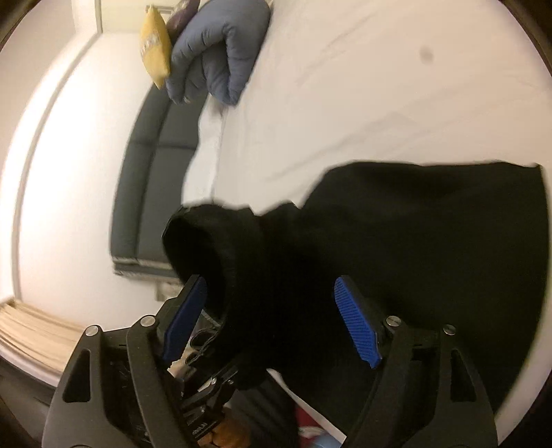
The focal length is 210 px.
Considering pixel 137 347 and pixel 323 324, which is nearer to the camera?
pixel 137 347

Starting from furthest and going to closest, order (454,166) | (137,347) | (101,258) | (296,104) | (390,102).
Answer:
(101,258) → (296,104) → (390,102) → (454,166) → (137,347)

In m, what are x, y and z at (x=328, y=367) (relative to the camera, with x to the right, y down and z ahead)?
(0.043, 0.112, 0.144)

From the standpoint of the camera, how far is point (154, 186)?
1.391 meters

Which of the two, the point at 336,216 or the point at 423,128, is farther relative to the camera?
the point at 336,216

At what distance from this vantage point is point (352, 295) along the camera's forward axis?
9.3cm

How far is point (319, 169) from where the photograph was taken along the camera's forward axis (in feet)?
0.697

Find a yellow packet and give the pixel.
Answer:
(155, 52)

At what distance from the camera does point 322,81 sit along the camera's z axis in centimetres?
21.9

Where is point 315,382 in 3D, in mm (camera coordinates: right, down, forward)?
(35, 134, 152)

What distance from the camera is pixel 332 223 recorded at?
0.545 ft

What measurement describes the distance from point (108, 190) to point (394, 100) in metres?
1.748

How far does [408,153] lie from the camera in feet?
0.387

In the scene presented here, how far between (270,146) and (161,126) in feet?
4.996

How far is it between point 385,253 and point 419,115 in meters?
0.100

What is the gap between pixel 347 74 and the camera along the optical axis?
177 millimetres

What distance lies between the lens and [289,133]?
0.288 meters

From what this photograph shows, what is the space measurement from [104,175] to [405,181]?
5.917ft
